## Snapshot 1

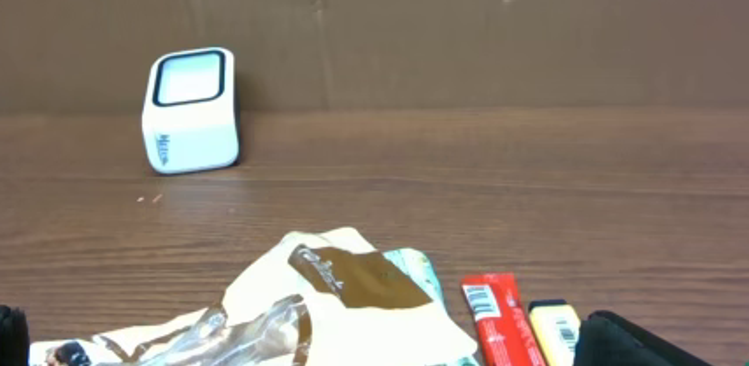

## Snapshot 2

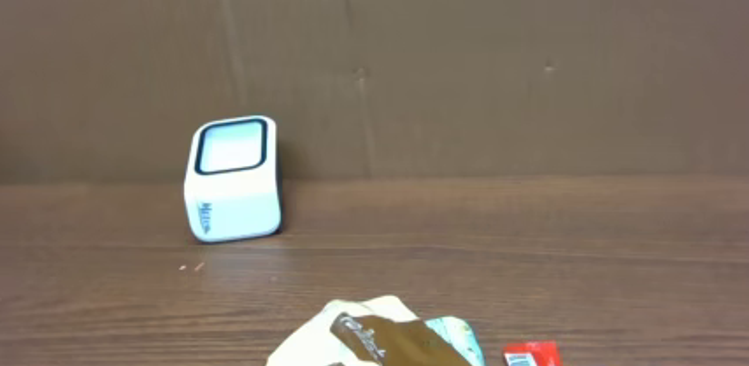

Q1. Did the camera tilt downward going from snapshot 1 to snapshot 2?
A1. no

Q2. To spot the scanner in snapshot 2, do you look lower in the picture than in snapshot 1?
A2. yes

